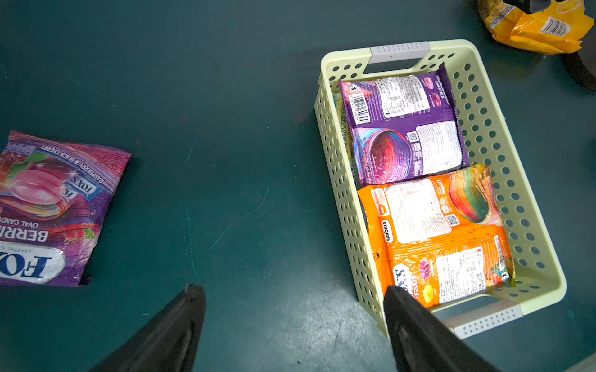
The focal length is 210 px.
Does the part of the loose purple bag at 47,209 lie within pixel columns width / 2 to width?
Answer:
no
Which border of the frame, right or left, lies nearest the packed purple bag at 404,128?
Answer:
right
